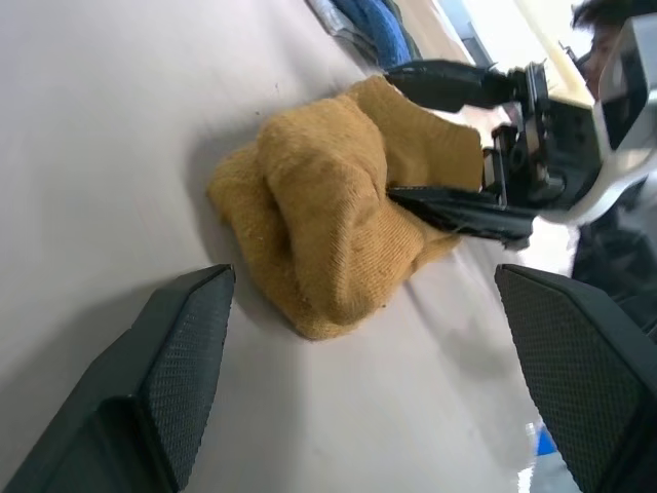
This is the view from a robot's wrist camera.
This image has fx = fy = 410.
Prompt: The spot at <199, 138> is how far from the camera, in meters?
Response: It's roughly 0.129 meters from the lens.

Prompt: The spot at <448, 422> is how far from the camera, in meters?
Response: It's roughly 0.160 meters from the lens.

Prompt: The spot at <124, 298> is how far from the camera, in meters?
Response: It's roughly 0.090 meters from the lens.

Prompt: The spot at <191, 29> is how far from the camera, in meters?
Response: It's roughly 0.155 meters from the lens.

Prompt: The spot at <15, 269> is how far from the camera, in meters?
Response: It's roughly 0.078 meters from the lens.

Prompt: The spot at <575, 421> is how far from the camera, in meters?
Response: It's roughly 0.071 meters from the lens.

